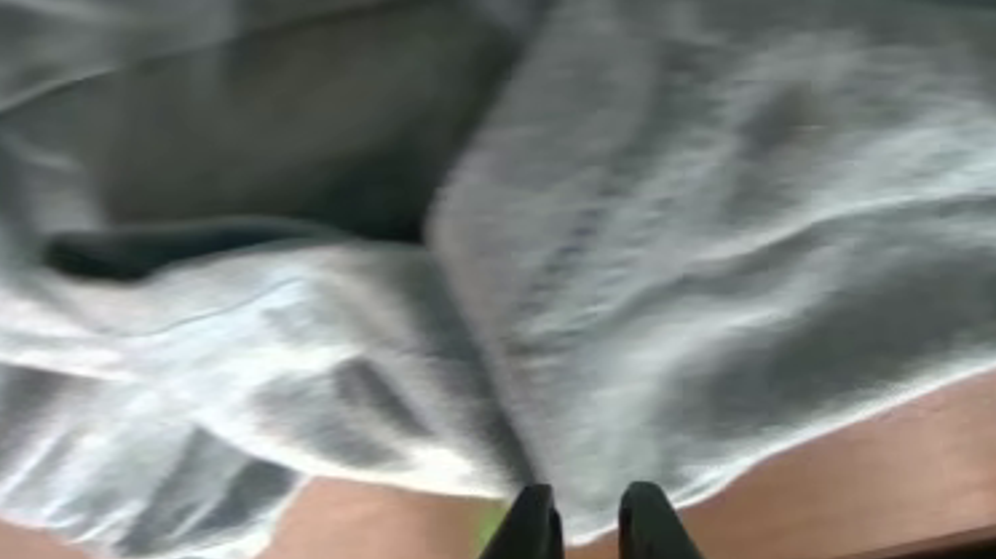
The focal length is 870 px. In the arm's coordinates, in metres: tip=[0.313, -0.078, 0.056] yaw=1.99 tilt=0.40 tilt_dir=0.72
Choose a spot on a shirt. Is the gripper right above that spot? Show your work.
Shirt: at (866, 196)
Spot straight below the gripper: (591, 494)
Offset right in the image ≈ 0.030 m
Offset up in the image ≈ 0.030 m
Image right, in the arm's axes = (cos(yaw), sin(yaw)) = (cos(1.99), sin(1.99)) = (-0.407, 0.913)
Image up, in the arm's axes = (-sin(yaw), cos(yaw)) = (-0.913, -0.407)
Move = offset right × image right + offset up × image up = 0.030 × (-0.407, 0.913) + 0.030 × (-0.913, -0.407) = (-0.040, 0.015) m
Goal = tip + move = (0.313, -0.078) + (-0.040, 0.015) = (0.273, -0.063) m
Length of the move = √((-0.040)² + 0.015²) = 0.043 m
Lined up (within 0.02 m)? 0.043 ≥ 0.02, so no
